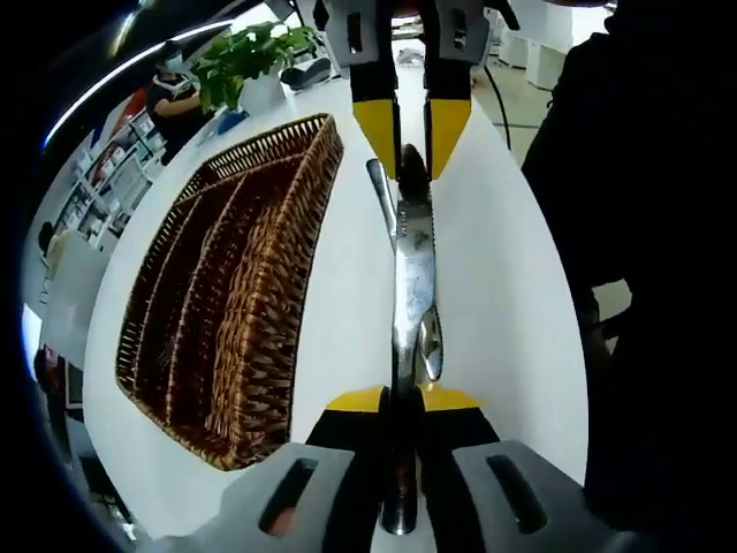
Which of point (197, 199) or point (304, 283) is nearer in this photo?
point (304, 283)

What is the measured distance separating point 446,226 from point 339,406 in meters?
0.149

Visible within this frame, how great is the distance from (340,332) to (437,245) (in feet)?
0.305

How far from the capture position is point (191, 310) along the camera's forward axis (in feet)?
0.476

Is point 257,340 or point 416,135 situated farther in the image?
point 416,135

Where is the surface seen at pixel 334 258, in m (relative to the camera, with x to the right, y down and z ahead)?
(-0.045, -0.019, 0.187)

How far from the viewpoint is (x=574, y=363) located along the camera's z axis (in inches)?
4.69

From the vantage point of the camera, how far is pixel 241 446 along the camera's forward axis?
8.9 cm

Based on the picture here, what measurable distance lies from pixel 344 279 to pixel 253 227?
0.426 feet

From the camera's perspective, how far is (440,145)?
110mm

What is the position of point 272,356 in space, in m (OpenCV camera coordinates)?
(-0.074, 0.045, 0.133)

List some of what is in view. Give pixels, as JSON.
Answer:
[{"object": "spoon", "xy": [428, 340]}, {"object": "knife", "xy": [412, 271]}]

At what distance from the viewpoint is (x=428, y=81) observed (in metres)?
0.087

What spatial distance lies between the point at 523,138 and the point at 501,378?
1.848 meters

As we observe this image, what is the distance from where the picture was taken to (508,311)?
0.475 feet

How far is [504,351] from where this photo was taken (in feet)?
0.438

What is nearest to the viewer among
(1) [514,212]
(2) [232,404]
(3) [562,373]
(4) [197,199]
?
(3) [562,373]

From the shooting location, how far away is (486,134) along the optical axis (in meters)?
0.247
